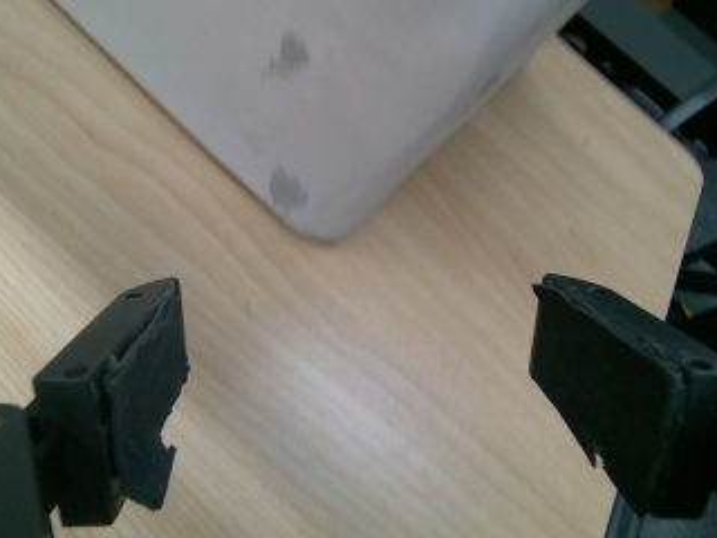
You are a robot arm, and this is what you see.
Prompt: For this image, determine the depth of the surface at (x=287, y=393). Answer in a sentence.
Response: The distance from the camera to the surface at (x=287, y=393) is 188 millimetres.

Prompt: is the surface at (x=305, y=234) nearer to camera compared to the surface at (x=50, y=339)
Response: No

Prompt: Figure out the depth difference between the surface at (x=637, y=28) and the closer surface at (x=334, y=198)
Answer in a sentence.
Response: From the camera, the surface at (x=637, y=28) is more distant than the surface at (x=334, y=198) by 1271 millimetres.

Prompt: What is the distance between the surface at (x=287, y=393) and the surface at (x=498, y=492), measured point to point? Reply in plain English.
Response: Straight-line distance, the surface at (x=287, y=393) to the surface at (x=498, y=492): 100 millimetres.

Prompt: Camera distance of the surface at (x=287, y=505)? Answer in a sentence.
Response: The distance between the camera and the surface at (x=287, y=505) comes out to 171 millimetres.

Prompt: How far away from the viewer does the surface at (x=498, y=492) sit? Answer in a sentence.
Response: The distance between the camera and the surface at (x=498, y=492) comes out to 210 millimetres.

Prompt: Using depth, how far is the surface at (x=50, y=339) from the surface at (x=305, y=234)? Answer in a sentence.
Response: A straight line from the surface at (x=50, y=339) to the surface at (x=305, y=234) would be 108 millimetres long.

